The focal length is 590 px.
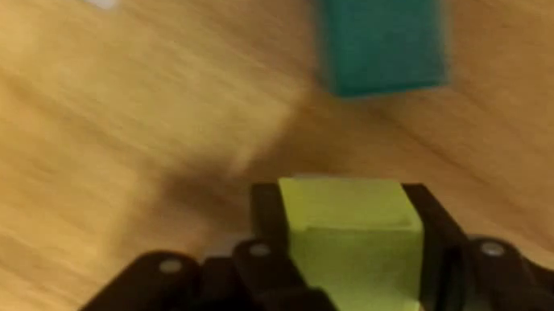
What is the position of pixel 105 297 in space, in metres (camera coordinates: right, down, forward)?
(-0.031, 0.026, 0.105)

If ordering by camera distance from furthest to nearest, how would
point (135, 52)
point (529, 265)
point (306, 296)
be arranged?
1. point (135, 52)
2. point (529, 265)
3. point (306, 296)

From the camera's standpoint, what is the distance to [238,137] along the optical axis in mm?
182

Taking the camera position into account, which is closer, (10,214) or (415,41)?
(415,41)

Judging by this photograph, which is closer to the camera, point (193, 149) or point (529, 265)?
point (529, 265)

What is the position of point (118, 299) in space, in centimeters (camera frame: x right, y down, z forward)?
(-2.9, 2.6, 10.4)

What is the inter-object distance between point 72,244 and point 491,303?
134 mm

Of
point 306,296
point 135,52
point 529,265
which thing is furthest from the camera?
point 135,52

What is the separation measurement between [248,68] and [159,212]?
53mm

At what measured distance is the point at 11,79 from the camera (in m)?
0.179

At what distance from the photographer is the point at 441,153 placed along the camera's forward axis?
0.599 feet

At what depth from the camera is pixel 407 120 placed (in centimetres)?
18.1

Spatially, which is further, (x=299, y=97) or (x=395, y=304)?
(x=299, y=97)

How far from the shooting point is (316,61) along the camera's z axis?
7.00 inches

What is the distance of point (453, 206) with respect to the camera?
0.609 ft

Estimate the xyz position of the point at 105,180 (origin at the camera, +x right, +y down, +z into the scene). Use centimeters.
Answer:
(-5.4, 0.8, 18.4)

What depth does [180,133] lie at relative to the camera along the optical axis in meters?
0.182

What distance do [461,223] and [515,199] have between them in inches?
0.68

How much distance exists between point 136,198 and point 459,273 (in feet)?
0.331

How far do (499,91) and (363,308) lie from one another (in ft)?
0.262

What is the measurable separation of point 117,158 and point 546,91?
131 mm

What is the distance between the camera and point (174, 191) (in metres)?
0.185

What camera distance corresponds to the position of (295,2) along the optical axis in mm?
175
